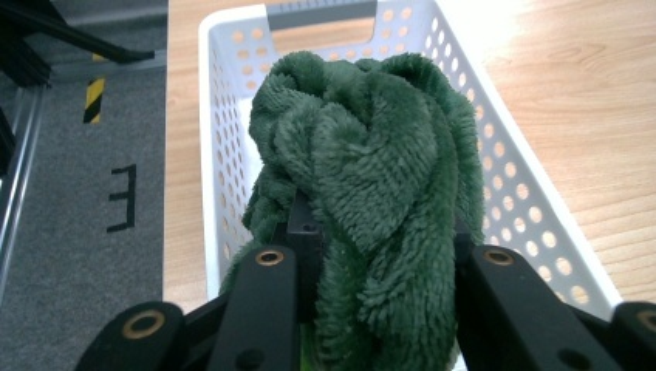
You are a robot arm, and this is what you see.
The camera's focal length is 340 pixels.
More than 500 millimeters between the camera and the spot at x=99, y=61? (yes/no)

Yes.

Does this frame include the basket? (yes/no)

Yes.

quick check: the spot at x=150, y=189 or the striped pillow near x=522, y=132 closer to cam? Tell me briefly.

I'd need a view that shows the striped pillow, and this one doesn't.

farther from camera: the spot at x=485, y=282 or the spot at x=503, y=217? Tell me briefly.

I'd go with the spot at x=503, y=217.

